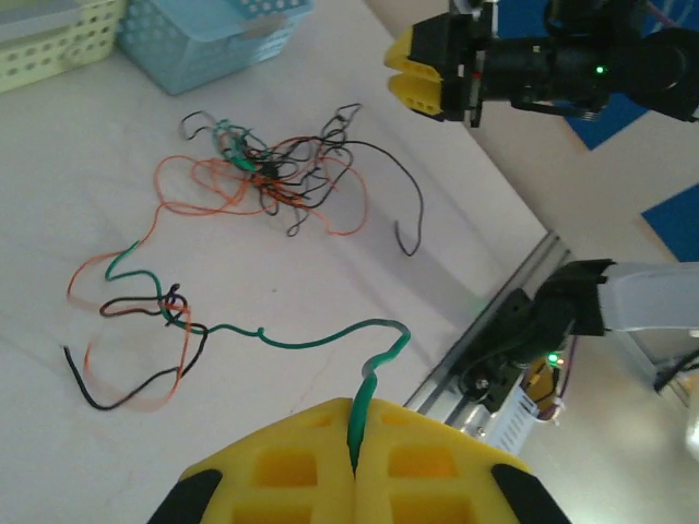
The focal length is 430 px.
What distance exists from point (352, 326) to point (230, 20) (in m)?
0.417

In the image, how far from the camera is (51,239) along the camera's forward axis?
1.050ft

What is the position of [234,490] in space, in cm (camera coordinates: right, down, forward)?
(-1.6, 3.2, 5.9)

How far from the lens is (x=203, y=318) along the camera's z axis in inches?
13.95

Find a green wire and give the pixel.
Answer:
(316, 343)

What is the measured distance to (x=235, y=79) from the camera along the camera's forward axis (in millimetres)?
504

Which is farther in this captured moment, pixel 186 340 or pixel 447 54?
pixel 447 54

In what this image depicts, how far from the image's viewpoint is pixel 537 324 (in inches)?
17.74

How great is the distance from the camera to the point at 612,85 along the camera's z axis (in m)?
0.348

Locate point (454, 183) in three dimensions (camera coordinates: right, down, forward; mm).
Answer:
(160, -118, 656)

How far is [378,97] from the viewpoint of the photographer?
65.2cm

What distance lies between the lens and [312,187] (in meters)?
0.490

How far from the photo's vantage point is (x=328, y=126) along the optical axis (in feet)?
1.824

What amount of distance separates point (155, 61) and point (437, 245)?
380 millimetres

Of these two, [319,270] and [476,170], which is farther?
[476,170]

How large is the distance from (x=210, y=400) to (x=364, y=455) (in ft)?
0.959

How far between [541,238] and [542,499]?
0.730m

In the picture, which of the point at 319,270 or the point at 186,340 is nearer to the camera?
the point at 186,340
